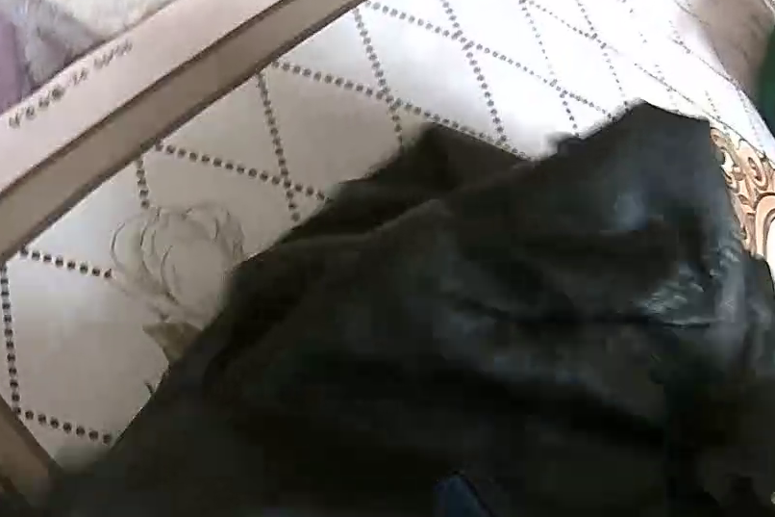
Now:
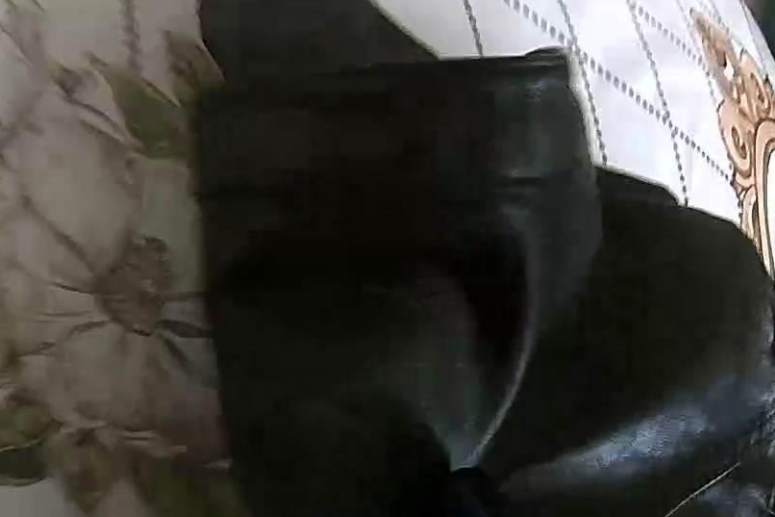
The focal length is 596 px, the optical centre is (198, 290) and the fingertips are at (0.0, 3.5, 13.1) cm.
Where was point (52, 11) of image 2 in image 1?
[243, 224]
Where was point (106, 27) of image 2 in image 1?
[285, 237]
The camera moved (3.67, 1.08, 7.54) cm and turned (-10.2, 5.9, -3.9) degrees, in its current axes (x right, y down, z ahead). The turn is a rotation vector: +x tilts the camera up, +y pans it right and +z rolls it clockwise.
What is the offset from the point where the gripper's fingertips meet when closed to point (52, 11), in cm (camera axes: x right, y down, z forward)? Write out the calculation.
In image 1: (243, 224)
Lens distortion: too large to triangulate
Depth by eye: about 14.0 cm
Right of the camera: about -3.8 cm
Down from the camera: about -7.3 cm
Offset = (right, down, depth) - fingertips = (-3.8, -7.3, 14.0) - (0.0, 3.5, 13.1) = (-3.8, -10.8, 0.9) cm
Between the fingers? no
